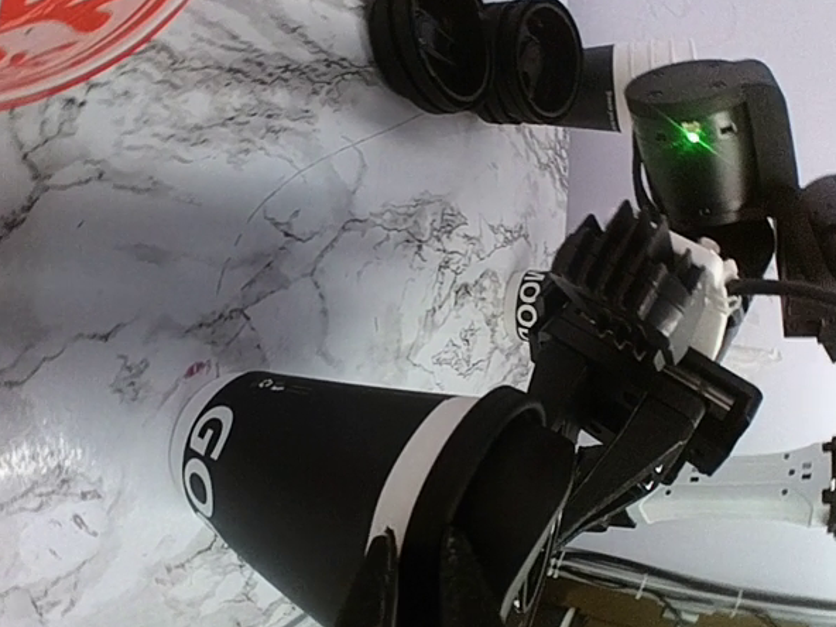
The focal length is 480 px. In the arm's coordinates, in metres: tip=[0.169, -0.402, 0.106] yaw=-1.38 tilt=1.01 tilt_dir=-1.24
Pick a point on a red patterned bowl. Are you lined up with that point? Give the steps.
Red patterned bowl: at (40, 23)
Spot straight below the gripper: (326, 512)
Offset right in the image ≈ -0.030 m
Offset up in the image ≈ 0.124 m
Image right, in the arm's axes = (cos(yaw), sin(yaw)) = (cos(-1.38), sin(-1.38)) = (0.190, -0.982)
Image up, in the arm's axes = (-sin(yaw), cos(yaw)) = (0.982, 0.190)
Move = offset right × image right + offset up × image up = -0.030 × (0.190, -0.982) + 0.124 × (0.982, 0.190) = (0.116, 0.053) m
New position = tip + move = (0.169, -0.402) + (0.116, 0.053) = (0.285, -0.349) m
Distance to move = √(0.116² + 0.053²) = 0.128 m
Lined up (within 0.02 m)? 0.128 ≥ 0.02, so no
